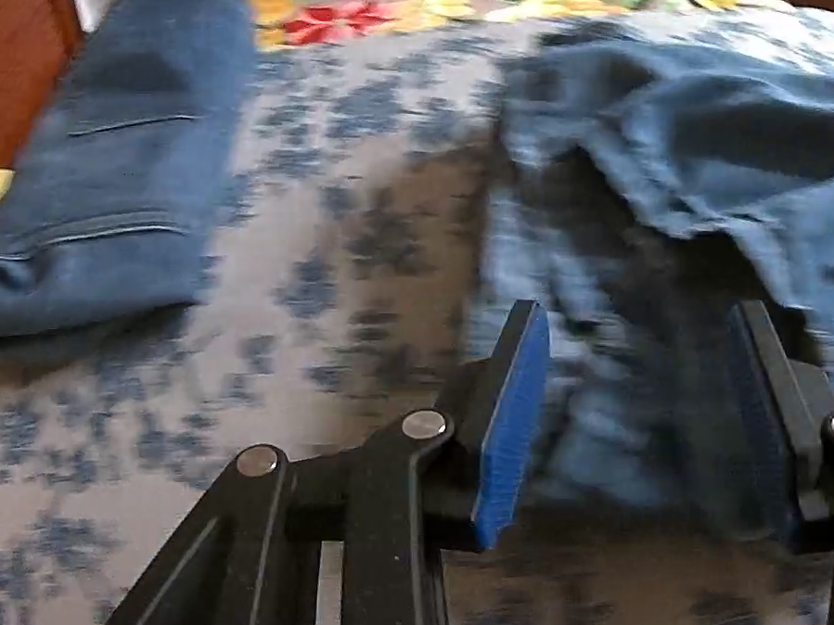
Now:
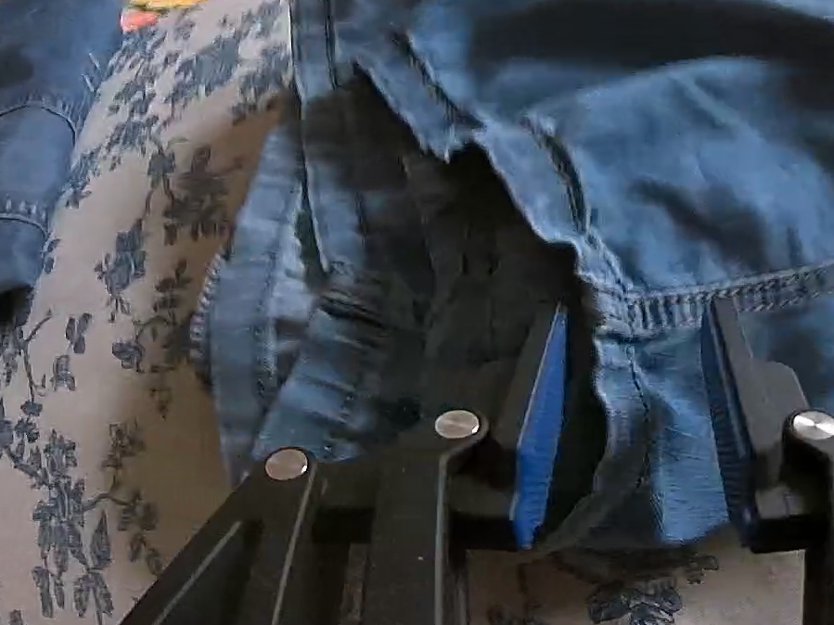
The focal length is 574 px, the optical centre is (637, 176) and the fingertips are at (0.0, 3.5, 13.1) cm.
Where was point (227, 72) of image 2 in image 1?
[392, 118]
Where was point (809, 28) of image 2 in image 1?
out of view
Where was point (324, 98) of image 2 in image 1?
[541, 169]
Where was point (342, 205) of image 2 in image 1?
[577, 266]
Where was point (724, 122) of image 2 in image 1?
out of view
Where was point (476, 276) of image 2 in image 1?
[707, 334]
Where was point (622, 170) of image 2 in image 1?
[815, 258]
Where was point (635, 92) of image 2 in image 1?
[820, 199]
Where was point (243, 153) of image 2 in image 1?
[427, 200]
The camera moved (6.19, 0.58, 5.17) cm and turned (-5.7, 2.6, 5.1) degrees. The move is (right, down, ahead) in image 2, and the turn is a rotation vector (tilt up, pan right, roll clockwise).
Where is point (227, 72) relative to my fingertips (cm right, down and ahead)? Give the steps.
Same point in image 1: (392, 118)
Lens distortion: too large to triangulate
Depth by eye ≈ 25.0 cm
Right of the camera ≈ -22.3 cm
Down from the camera ≈ -5.7 cm
Offset = (right, down, depth) - fingertips = (-22.3, -5.7, 25.0) - (0.0, 3.5, 13.1) = (-22.3, -9.2, 11.9) cm
Between the fingers? no
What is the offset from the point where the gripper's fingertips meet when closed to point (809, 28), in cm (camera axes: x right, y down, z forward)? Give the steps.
Same point in image 1: out of view, so can't triangulate
Depth by eye ≈ 21.6 cm
Right of the camera ≈ 6.9 cm
Down from the camera ≈ -5.9 cm
Offset = (right, down, depth) - fingertips = (6.9, -5.9, 21.6) - (0.0, 3.5, 13.1) = (6.9, -9.4, 8.5) cm
Between the fingers? no
